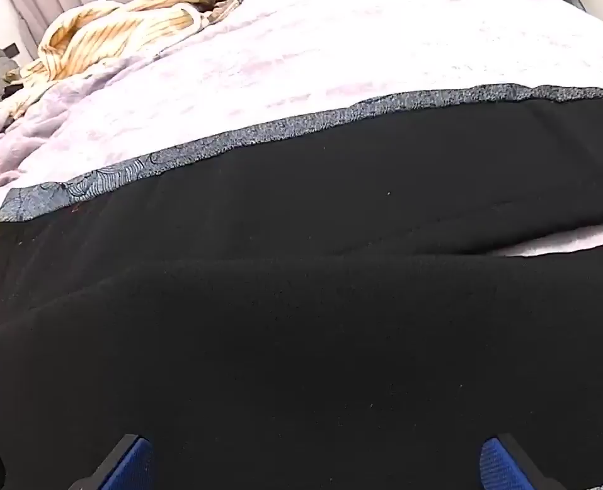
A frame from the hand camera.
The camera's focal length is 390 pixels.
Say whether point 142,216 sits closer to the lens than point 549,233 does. No
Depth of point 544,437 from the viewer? 10.5 cm, roughly.
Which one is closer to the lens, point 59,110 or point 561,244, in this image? It looks like point 561,244 is nearer.
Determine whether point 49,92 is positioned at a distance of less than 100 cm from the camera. Yes
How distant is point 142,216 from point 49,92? Around 65.1 cm, point to point.
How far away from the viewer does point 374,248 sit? Somewhere near 19.4 cm.
